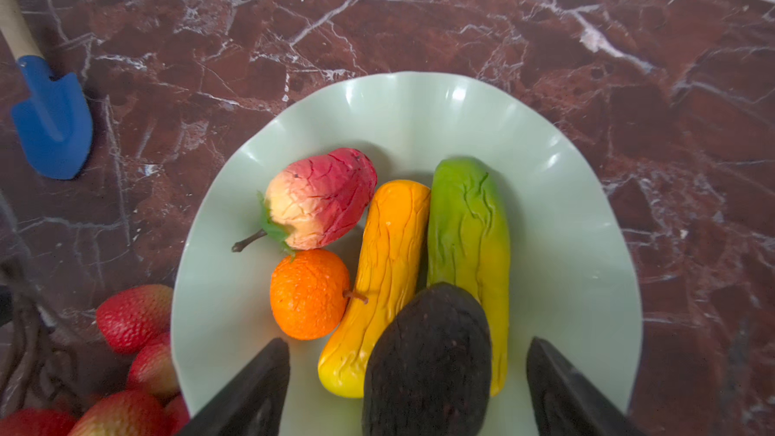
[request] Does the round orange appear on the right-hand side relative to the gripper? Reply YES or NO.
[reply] NO
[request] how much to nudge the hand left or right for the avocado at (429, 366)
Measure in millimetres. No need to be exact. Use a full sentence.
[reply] To line the gripper up with the avocado at (429, 366), it needs to move 10 mm to the right.
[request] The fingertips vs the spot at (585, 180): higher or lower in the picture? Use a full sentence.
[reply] The fingertips are lower in the picture.
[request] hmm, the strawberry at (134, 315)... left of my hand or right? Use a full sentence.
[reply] Relative to the end effector, the strawberry at (134, 315) falls on the left.
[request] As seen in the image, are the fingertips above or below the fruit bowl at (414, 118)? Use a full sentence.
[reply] The fingertips appear below the fruit bowl at (414, 118) in the image.
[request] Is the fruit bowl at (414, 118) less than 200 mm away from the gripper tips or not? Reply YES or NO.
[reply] YES
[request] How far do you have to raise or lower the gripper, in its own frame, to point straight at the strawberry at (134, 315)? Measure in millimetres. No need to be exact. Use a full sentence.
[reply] The gripper's vertical error to the strawberry at (134, 315), expressed in its own frame, is 55 mm down.
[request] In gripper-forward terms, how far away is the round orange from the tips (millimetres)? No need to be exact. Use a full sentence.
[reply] The approach-axis offset between the TCP and the round orange is 59 mm.
